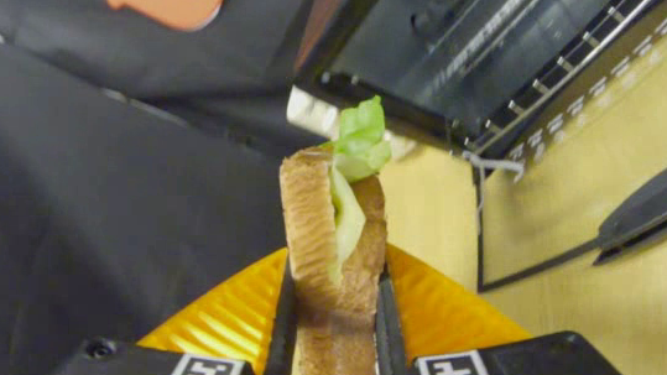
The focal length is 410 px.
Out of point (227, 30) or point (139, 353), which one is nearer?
point (139, 353)

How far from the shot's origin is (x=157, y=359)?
0.251 ft

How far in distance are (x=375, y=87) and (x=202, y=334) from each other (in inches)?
8.42

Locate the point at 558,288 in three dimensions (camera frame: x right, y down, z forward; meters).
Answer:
(0.151, 0.089, 0.243)

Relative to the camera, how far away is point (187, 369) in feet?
0.246

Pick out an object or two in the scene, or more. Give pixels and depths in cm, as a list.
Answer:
- orange plate [207,322]: 10.3 cm
- sandwich [337,260]: 12.6 cm

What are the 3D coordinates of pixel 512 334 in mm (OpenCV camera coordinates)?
(44, 45, 89)

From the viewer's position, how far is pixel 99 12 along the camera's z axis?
0.706 metres

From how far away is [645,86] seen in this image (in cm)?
21.4

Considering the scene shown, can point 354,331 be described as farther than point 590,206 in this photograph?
No

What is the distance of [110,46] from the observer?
0.773m

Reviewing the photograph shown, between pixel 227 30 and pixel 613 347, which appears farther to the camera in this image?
pixel 227 30

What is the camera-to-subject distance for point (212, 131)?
92.5 centimetres

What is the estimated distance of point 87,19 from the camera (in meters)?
0.724

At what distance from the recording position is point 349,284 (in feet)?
0.418

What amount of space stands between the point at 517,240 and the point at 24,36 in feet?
3.967

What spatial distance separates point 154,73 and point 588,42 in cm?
85.0

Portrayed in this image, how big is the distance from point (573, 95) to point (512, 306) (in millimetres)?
192
